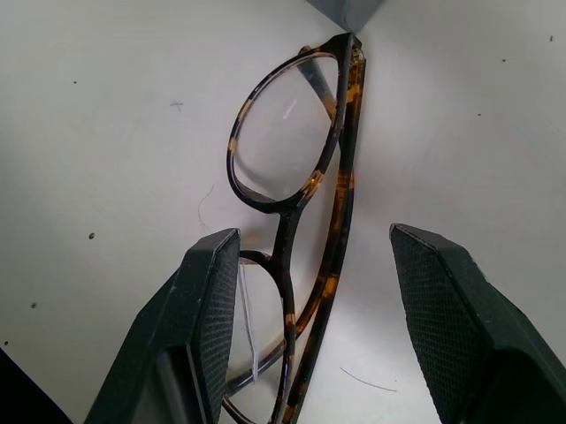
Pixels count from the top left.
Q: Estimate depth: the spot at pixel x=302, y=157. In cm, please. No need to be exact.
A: Around 13 centimeters
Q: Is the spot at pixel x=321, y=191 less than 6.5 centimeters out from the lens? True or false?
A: False
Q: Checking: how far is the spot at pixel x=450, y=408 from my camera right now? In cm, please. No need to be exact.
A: Around 7 centimeters
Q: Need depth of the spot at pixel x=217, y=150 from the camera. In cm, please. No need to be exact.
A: Around 14 centimeters
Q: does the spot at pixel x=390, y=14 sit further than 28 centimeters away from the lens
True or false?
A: False
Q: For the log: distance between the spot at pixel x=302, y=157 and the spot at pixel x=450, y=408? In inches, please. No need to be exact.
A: Around 3 inches
